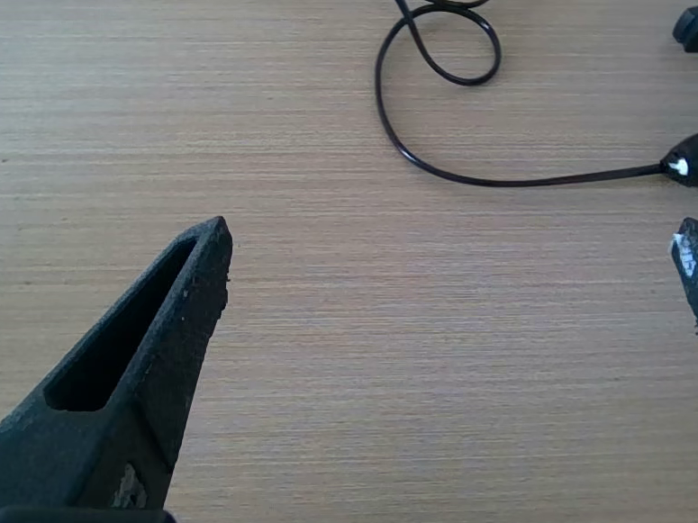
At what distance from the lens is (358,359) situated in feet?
0.83

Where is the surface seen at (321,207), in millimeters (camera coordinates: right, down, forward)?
(-13, -26, 283)

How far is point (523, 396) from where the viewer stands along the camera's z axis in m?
0.24

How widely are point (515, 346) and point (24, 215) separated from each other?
23.8 cm

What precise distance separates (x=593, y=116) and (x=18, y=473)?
29.9cm

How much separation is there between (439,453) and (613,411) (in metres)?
0.08

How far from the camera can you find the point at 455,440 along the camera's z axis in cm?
23.7

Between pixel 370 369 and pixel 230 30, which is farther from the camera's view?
pixel 230 30

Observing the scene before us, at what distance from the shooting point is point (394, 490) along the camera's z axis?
231mm

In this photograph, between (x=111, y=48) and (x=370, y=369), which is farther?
(x=111, y=48)

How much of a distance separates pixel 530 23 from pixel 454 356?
0.658 feet

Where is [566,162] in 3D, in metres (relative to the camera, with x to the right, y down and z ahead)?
(0.111, -0.050, 0.286)

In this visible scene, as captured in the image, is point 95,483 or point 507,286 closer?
point 95,483

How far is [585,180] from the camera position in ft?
0.91

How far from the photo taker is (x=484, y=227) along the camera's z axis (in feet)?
0.90

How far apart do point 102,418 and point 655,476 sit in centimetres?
22.7

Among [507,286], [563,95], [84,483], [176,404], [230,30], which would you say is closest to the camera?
[84,483]

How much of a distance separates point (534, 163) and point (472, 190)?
0.04 m

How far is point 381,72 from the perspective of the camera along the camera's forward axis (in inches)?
12.36

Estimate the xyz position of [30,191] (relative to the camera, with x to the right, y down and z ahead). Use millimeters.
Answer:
(-153, -34, 297)

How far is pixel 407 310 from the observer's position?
260 mm

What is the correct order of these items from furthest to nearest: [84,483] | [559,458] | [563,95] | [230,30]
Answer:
[230,30]
[563,95]
[559,458]
[84,483]

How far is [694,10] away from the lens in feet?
0.97
